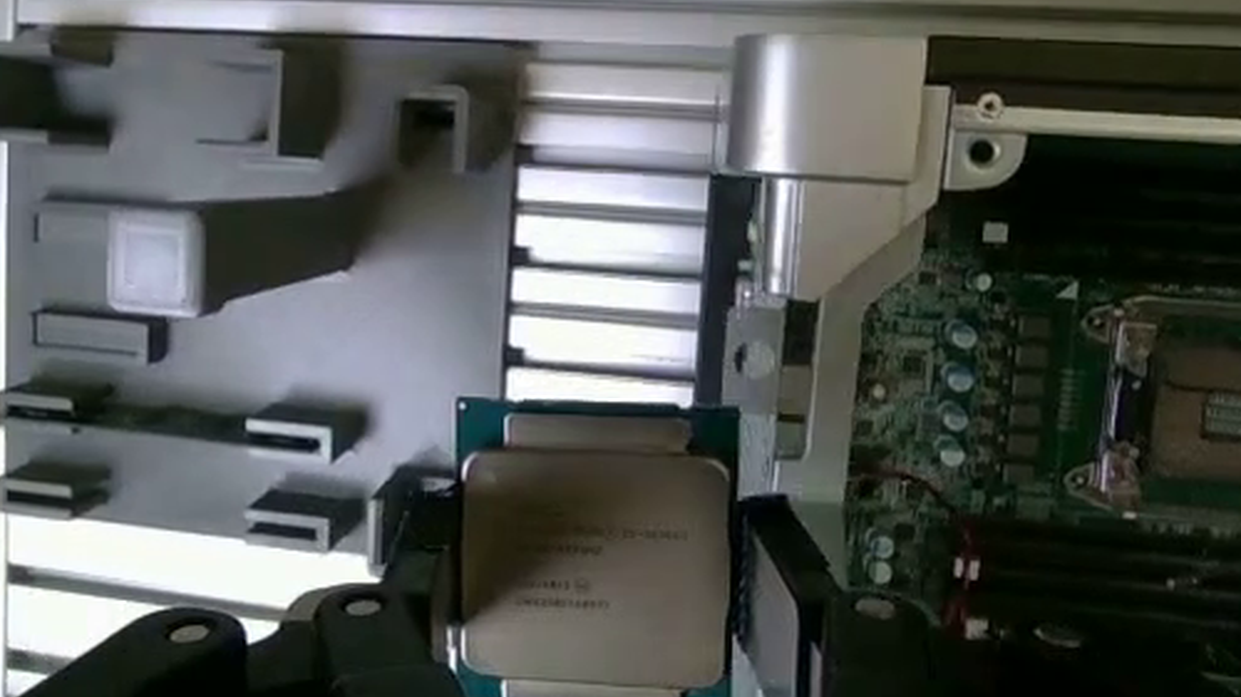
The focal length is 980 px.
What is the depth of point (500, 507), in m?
0.139
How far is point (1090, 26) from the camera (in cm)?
34.5
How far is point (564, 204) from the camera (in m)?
0.371
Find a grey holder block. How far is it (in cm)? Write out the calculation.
Location: (306, 522)
Edges: (247, 511), (350, 529)
Span in pixels = sqrt((350 - 247)^2 + (529 - 511)^2) = 105 px
Physical span: about 4.0 cm
Distance from the camera = focal length * physical span / span in pixels = 980 * 4.0 / 105 = 37.3 cm
